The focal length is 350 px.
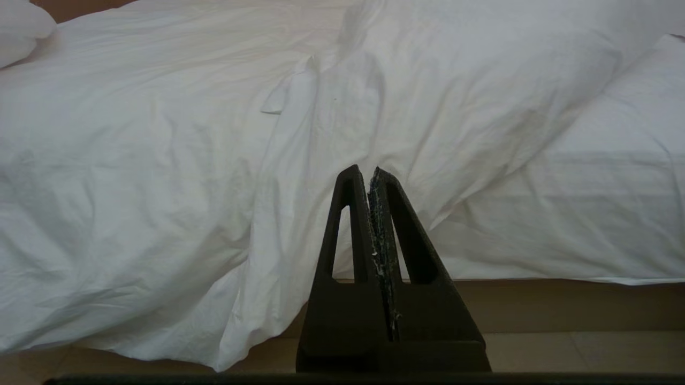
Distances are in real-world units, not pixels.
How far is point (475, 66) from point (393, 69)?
93 millimetres

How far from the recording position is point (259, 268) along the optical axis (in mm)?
416

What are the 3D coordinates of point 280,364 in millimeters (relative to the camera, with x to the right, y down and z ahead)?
(-141, 386, 771)

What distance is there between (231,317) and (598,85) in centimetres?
55.8

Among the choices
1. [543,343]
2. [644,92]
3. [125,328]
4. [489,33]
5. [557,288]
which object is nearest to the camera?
[489,33]

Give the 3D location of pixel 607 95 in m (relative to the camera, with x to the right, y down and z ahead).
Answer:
(0.384, -0.141, 0.498)

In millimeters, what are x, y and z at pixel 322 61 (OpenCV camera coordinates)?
(-28, -175, 457)

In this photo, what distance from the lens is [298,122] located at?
453 mm

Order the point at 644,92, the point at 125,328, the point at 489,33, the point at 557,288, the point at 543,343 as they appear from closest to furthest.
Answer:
the point at 489,33 → the point at 125,328 → the point at 644,92 → the point at 557,288 → the point at 543,343

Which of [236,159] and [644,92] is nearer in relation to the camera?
[236,159]

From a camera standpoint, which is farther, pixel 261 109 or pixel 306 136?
pixel 261 109

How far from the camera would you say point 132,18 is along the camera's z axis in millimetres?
929

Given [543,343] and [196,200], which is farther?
[543,343]

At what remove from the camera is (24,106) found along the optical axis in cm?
50.2

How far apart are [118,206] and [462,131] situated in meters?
0.436

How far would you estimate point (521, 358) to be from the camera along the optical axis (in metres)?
0.784

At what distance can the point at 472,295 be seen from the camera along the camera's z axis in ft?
2.389

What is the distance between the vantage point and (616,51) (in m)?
0.454

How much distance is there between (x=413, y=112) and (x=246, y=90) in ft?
0.861

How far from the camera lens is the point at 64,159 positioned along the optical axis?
0.462m

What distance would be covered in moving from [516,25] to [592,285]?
573mm

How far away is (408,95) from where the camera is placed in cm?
39.1

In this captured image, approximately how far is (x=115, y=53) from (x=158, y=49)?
7.6 centimetres
